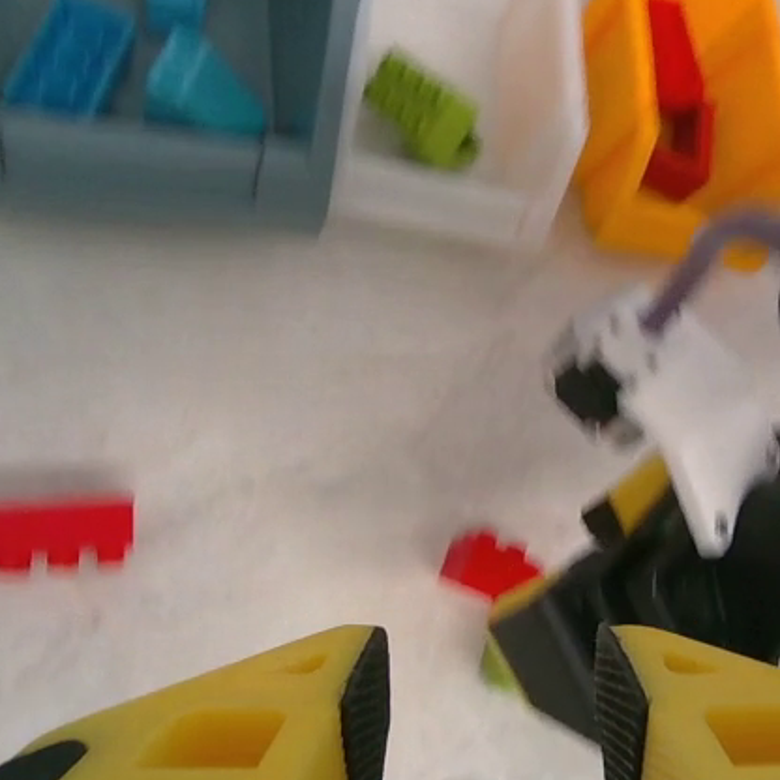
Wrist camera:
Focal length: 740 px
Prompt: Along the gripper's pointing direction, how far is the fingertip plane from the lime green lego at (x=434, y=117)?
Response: 30.4 cm.

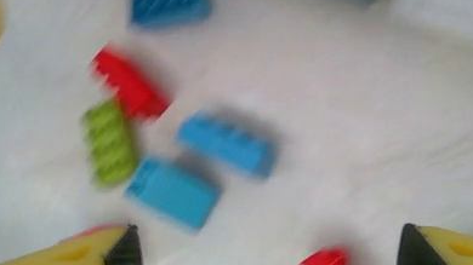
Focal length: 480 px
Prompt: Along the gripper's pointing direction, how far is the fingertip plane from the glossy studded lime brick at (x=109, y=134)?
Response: 23.6 cm.

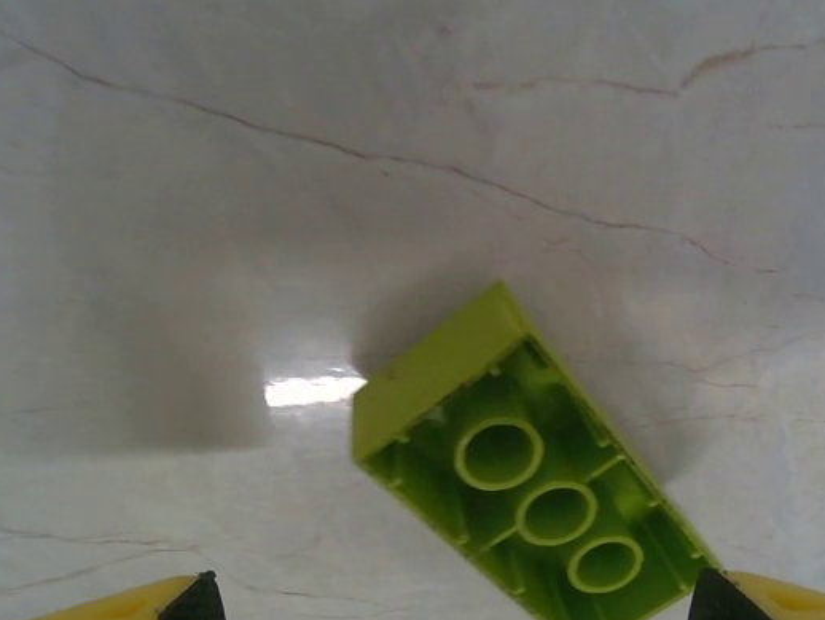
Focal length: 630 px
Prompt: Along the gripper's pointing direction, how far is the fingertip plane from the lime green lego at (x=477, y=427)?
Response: 1.0 cm.

